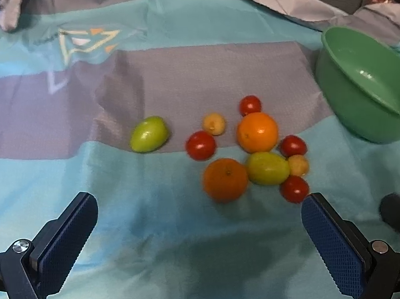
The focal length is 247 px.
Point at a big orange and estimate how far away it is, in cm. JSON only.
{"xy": [257, 132], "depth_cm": 24.5}
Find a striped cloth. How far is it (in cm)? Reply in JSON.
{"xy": [141, 77], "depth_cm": 32.4}
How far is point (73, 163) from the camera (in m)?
0.23
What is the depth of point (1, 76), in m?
0.33
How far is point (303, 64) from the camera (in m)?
0.34
